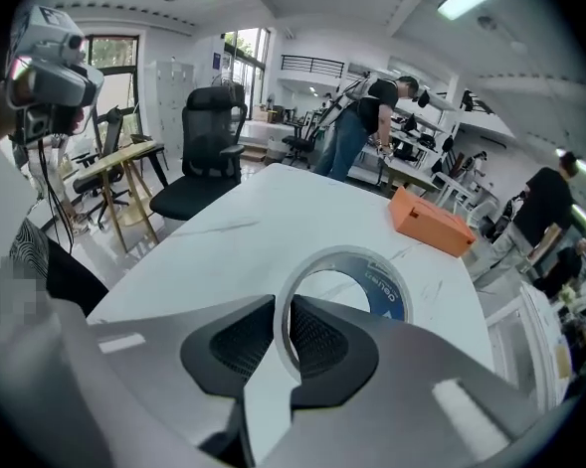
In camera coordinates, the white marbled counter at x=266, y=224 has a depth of 11.6 inches.
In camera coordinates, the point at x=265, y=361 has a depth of 5.5 inches.
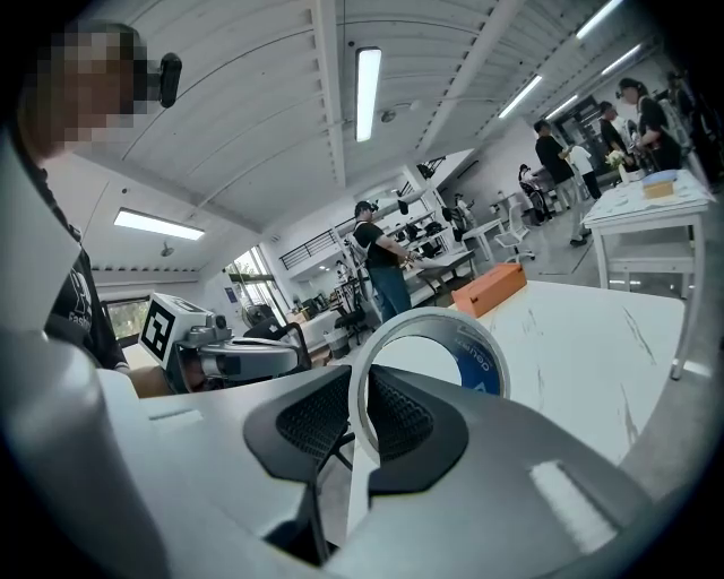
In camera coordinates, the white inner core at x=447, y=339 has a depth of 4.7 inches.
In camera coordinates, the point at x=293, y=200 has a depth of 117.7 inches.
